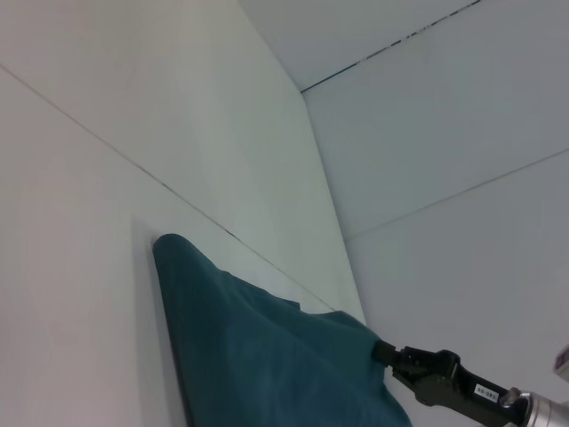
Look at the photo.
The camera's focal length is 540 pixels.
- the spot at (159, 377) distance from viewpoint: 36.2 centimetres
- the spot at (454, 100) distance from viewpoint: 103.7 centimetres
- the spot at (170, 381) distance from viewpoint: 37.0 centimetres
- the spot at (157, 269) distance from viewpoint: 41.0 centimetres
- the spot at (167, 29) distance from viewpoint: 62.6 centimetres
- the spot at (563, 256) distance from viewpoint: 85.6 centimetres
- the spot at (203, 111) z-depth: 62.8 centimetres
